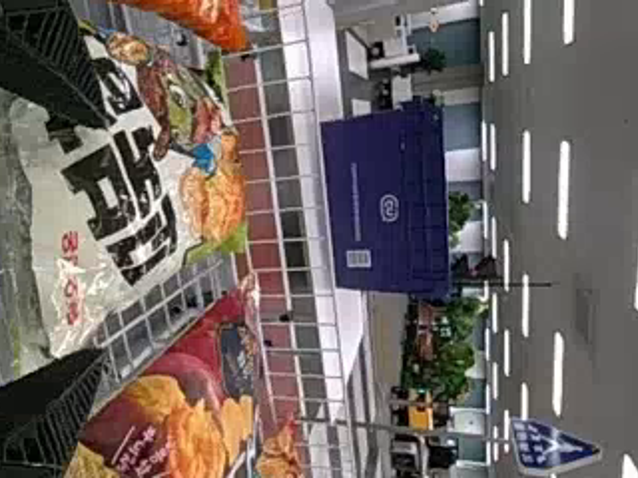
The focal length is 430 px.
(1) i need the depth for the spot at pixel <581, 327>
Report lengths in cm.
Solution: 552.0
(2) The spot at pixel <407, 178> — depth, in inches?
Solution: 45.9
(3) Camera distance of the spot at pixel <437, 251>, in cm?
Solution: 119.0
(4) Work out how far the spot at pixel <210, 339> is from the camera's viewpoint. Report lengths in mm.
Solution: 294
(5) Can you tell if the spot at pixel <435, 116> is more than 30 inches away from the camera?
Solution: Yes
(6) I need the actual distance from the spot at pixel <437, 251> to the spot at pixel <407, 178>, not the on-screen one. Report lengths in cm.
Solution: 21.3
